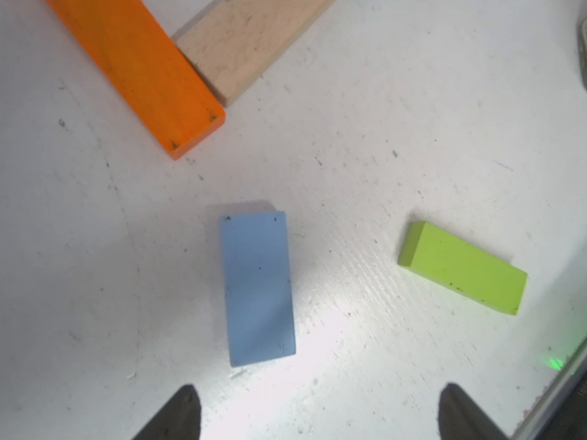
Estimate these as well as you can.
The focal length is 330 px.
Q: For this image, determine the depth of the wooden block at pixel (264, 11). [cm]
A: 15.1
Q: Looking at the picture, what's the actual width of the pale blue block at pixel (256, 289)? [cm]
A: 2.9
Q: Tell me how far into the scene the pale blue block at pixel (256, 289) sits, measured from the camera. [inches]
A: 5.8
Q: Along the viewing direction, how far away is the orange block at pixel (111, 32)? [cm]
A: 12.6
